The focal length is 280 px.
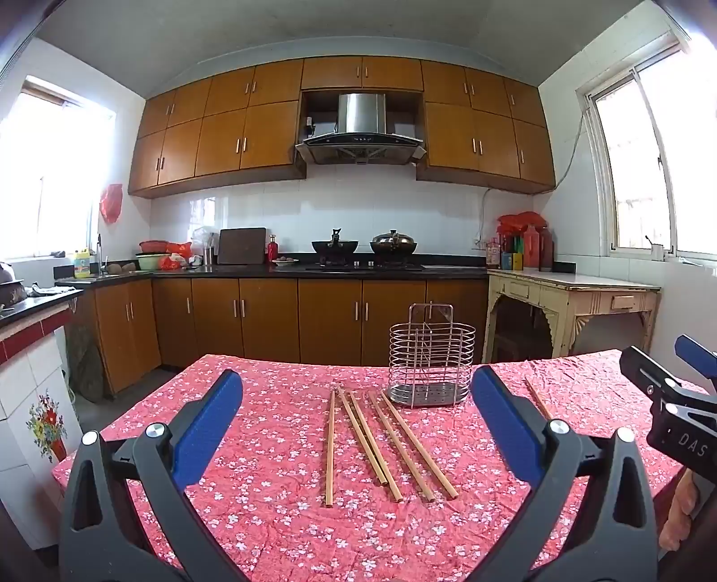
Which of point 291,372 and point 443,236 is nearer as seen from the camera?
point 291,372

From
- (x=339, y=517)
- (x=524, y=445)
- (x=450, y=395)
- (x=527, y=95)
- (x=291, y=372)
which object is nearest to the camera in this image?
(x=524, y=445)

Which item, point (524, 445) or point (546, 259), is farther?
point (546, 259)

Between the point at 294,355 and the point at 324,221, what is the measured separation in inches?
40.16

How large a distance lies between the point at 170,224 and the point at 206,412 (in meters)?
2.659

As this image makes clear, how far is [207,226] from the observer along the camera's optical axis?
2.053m

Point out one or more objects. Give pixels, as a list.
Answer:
- holder (431, 365)

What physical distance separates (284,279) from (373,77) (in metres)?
1.561

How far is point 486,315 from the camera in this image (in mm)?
1571

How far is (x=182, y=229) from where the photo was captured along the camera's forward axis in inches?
81.02

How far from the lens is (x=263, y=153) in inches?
64.19

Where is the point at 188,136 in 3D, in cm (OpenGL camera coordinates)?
(-131.0, 120.1, -160.0)

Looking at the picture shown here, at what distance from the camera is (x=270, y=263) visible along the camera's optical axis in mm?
1971

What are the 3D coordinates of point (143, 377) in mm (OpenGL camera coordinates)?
(-1472, -595, -1409)

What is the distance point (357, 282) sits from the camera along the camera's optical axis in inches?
60.96

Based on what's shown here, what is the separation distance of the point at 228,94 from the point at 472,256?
7.653ft

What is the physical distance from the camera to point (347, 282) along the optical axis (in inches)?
60.95

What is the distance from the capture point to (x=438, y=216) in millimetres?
2035
